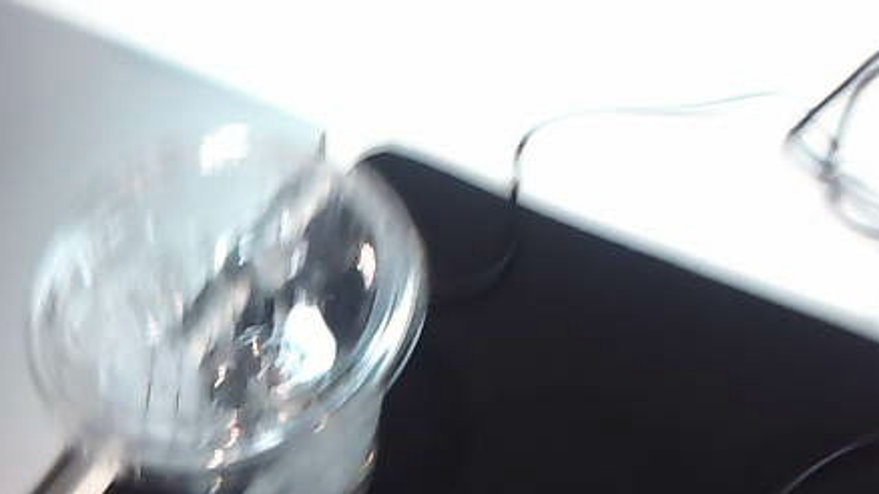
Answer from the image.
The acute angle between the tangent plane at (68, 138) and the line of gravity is 89 deg.
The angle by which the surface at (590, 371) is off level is 1 deg.
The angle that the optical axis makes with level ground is 54 deg.
